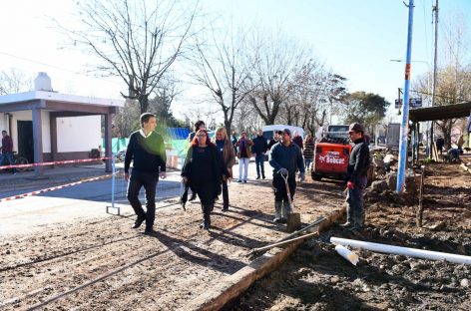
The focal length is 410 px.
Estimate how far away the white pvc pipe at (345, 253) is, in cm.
520.5
